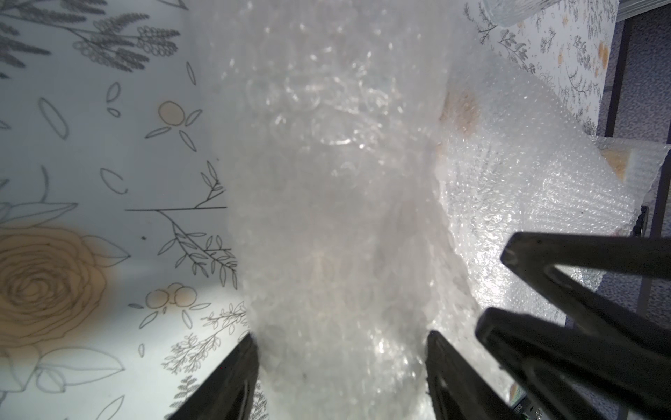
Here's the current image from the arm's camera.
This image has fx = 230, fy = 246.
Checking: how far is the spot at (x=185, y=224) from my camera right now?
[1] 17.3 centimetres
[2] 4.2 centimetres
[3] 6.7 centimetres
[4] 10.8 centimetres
4

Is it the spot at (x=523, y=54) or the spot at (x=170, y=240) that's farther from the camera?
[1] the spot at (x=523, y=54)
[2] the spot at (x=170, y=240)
1

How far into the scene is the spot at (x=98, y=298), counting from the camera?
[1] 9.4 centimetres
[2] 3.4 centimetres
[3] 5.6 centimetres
1

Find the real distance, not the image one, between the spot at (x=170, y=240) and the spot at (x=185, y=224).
0.9 centimetres

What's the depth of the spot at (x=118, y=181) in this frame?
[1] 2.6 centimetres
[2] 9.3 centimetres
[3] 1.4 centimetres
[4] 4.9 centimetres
2

